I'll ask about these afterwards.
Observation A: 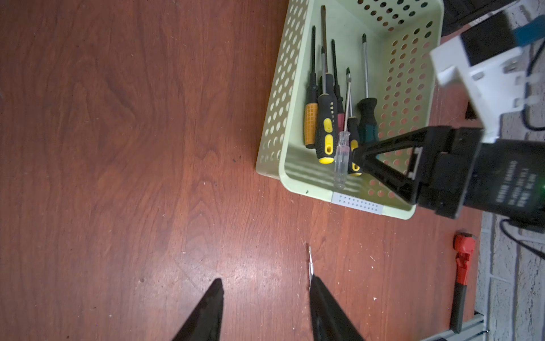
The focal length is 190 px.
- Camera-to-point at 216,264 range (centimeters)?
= 22.8
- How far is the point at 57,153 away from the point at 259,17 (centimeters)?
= 25.6
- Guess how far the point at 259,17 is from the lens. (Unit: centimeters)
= 24.6
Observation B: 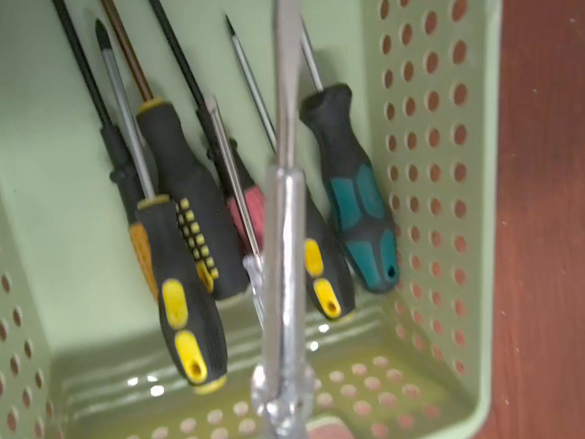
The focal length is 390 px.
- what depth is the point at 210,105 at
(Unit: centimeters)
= 20.5
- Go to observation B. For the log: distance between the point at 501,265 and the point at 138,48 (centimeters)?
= 26.9
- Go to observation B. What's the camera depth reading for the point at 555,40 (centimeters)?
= 27.9
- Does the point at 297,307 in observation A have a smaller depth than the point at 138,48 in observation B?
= no
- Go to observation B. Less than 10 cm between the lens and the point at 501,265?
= no
